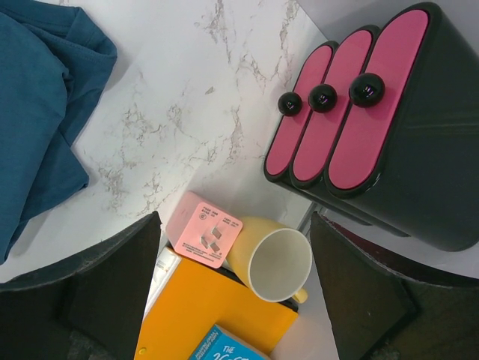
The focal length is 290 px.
Give me the fingertip distance to the yellow mug.
A: 474 mm B: 220 mm
Answer: B
how far sideways is the blue book from the tool tip
A: right: 21 mm B: left: 21 mm
Answer: B
